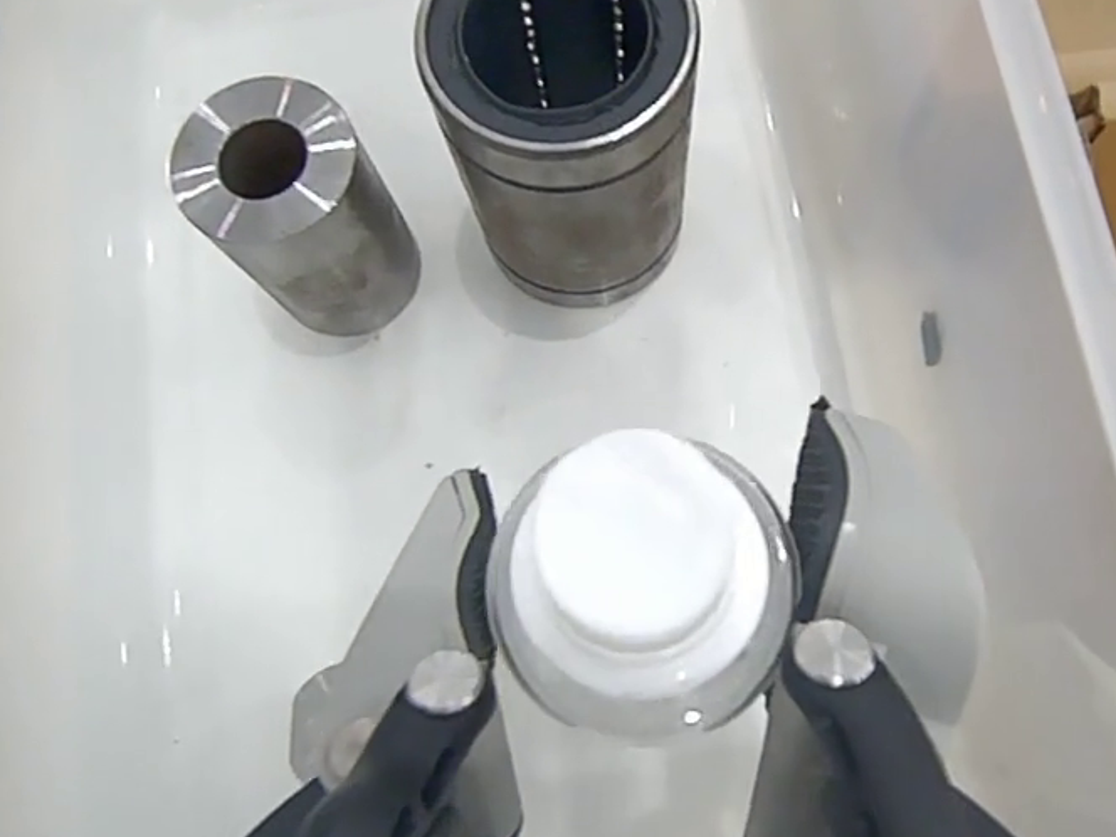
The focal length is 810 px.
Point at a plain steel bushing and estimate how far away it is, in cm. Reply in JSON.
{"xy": [293, 200], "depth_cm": 15.7}
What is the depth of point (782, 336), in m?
0.21
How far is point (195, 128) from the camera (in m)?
0.16
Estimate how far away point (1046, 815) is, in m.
0.13
